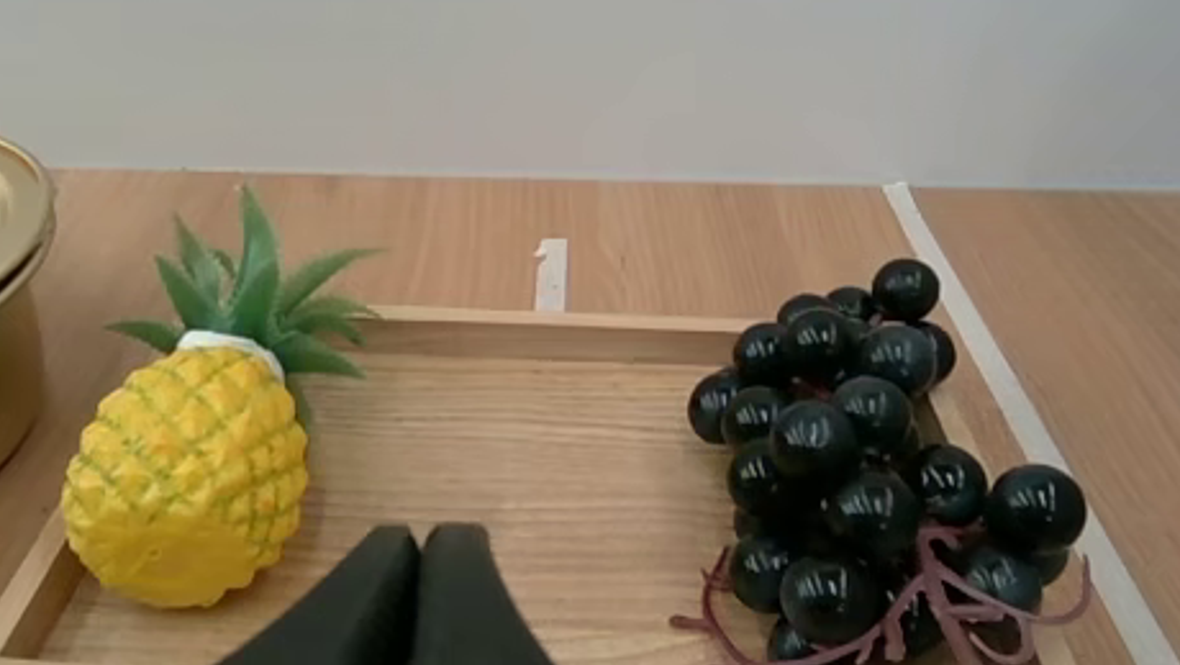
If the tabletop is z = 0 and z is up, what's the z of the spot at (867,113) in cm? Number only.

3.7

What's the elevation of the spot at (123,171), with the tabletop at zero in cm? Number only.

0.0

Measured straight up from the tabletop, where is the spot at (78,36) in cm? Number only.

6.8

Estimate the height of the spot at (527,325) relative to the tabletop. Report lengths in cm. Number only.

2.3

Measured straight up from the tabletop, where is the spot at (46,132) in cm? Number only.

2.0

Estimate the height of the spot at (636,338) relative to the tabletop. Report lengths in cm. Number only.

1.9

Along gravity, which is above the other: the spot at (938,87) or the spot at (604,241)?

spot at (938,87)

